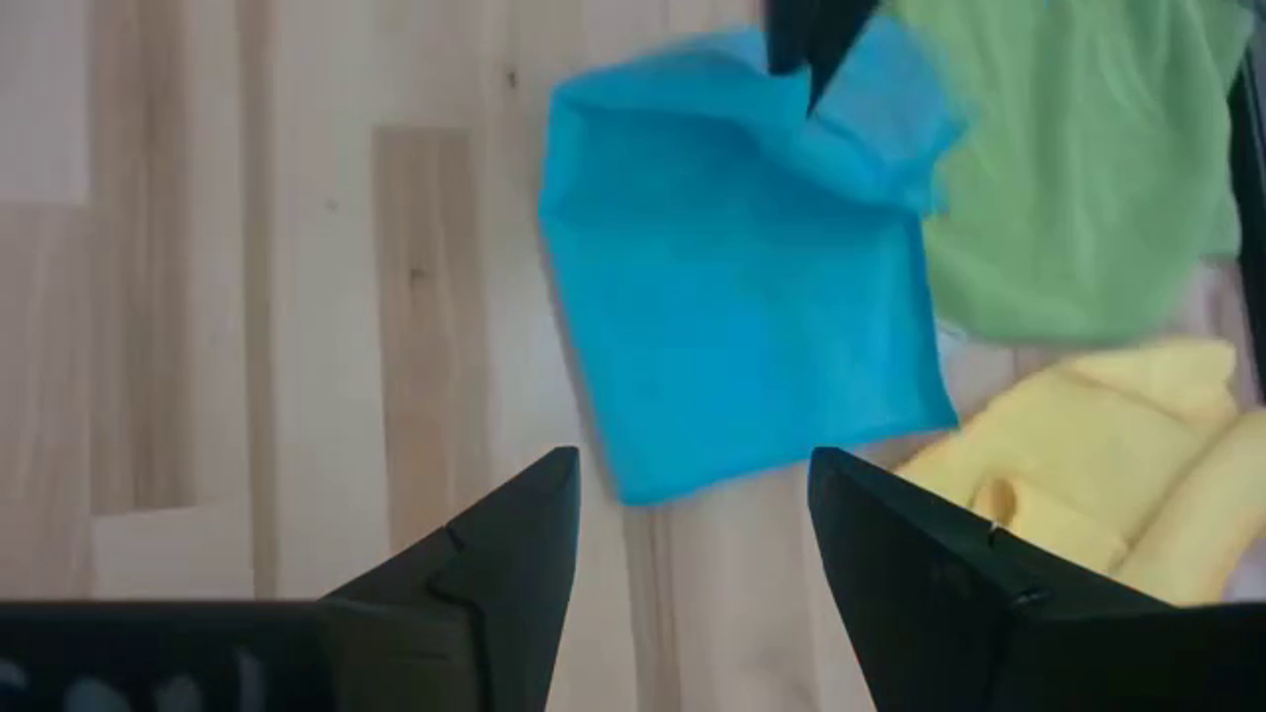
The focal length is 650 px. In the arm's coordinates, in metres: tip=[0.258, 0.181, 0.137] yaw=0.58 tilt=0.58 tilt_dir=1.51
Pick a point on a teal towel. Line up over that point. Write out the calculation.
Teal towel: at (732, 277)
Where the gripper would land: (519, 442)
Error right in the picture ~ 0.096 m
Error up in the picture ~ 0.074 m
Picture right, in the arm's axes = (cos(yaw), sin(yaw)) = (cos(0.58), sin(0.58)) = (0.836, 0.548)
Picture up, in the arm's axes = (-sin(yaw), cos(yaw)) = (-0.548, 0.836)
Move = error right * picture right + error up * picture up = 0.096 * (0.836, 0.548) + 0.074 * (-0.548, 0.836) = (0.040, 0.114) m
Target = tip + move = (0.258, 0.181) + (0.040, 0.114) = (0.298, 0.295) m
Distance to move = sqrt(0.040**2 + 0.114**2) = 0.121 m
Already lined up (within 0.02 m)? 0.121 >= 0.02, so no
